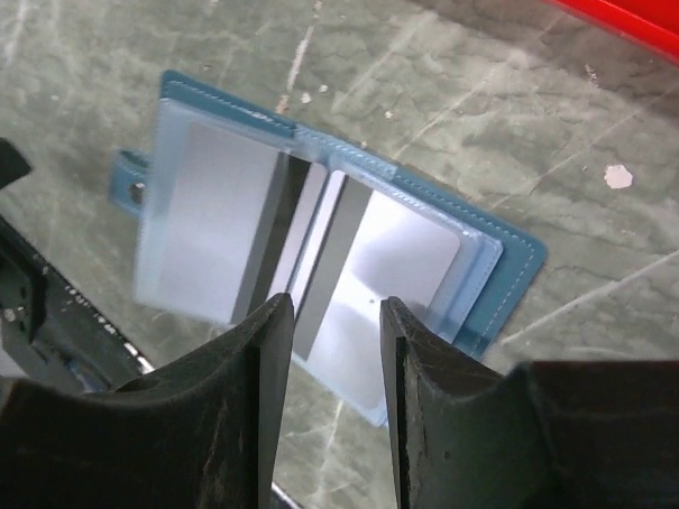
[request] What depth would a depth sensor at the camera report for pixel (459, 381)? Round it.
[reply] Estimated at 7 cm.
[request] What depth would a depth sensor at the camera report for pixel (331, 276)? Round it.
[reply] Estimated at 18 cm.
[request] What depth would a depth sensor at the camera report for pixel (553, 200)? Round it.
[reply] Estimated at 14 cm.
